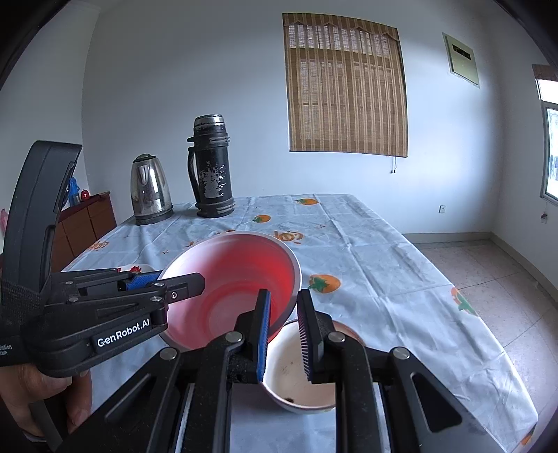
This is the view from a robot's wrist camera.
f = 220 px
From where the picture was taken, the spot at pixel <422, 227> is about 2.04 m away.
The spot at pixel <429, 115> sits 1.52 m from the camera.
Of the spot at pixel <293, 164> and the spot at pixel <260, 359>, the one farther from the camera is the spot at pixel <293, 164>.
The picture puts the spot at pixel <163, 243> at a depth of 0.51 m.
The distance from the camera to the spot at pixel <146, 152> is 1.74 m.
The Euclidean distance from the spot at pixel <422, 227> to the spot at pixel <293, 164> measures 1.58 m.
